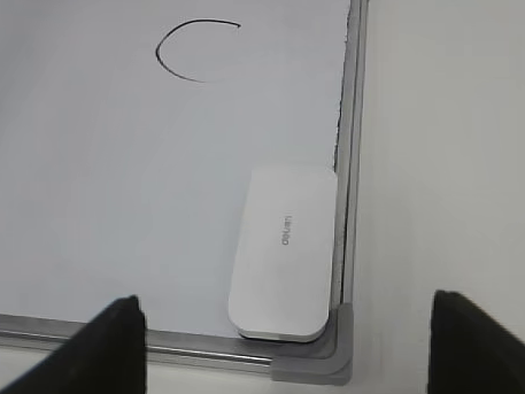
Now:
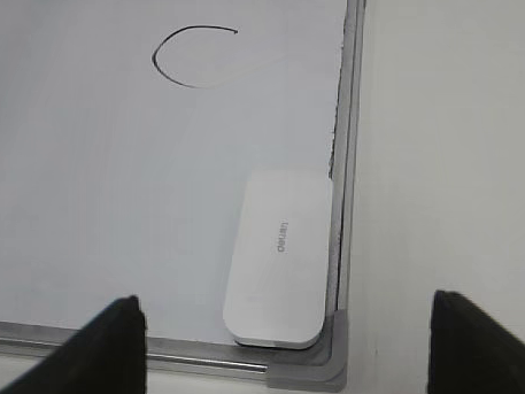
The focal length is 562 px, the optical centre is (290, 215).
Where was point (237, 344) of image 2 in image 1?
[241, 336]
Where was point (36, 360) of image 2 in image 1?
[41, 353]
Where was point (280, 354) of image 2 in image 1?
[285, 347]
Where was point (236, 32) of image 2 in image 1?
[239, 26]
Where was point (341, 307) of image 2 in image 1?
[346, 300]
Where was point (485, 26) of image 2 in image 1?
[489, 20]
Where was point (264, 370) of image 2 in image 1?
[269, 363]
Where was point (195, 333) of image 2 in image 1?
[200, 327]
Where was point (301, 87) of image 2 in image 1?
[304, 81]
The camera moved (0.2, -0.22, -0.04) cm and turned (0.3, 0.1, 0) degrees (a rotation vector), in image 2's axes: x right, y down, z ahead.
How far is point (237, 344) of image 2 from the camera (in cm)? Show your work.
Same point in image 1: (241, 336)
Lens distortion: small
With the camera's turn undone = (241, 336) rotated by (-0.3, -0.1, 0) degrees = (240, 339)
Parallax in y = 339 - 344 = -5 px, too small to triangulate
Depth ≈ 34.0 cm
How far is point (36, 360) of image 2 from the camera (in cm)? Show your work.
Same point in image 1: (41, 353)
Lens distortion: small
With the camera's turn undone = (41, 353) rotated by (-0.3, -0.1, 0) degrees = (40, 356)
Parallax in x = 40 - 36 = 4 px, too small to triangulate
Depth ≈ 34.1 cm
